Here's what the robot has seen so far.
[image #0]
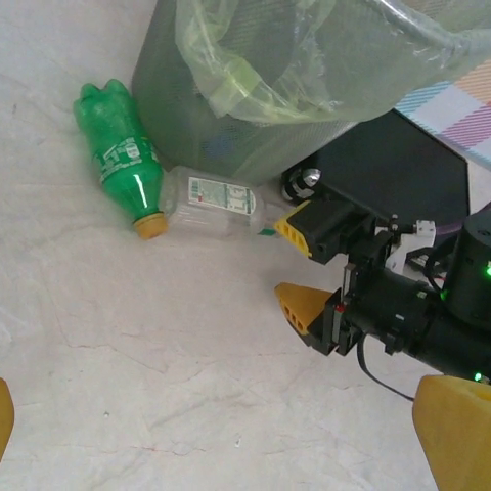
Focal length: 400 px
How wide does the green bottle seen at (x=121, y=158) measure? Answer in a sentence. The green bottle seen at (x=121, y=158) has a width of 5.6 centimetres.
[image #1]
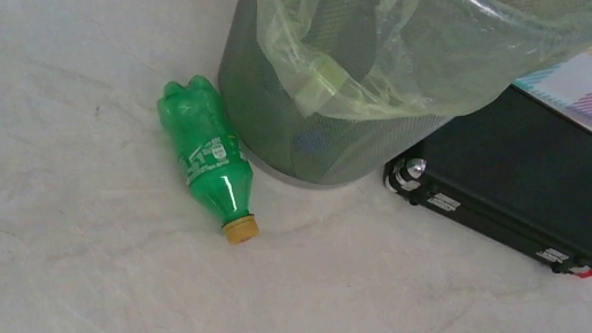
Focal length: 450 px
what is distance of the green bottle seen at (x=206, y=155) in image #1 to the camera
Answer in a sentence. The green bottle seen at (x=206, y=155) in image #1 is at a depth of 39.8 centimetres.
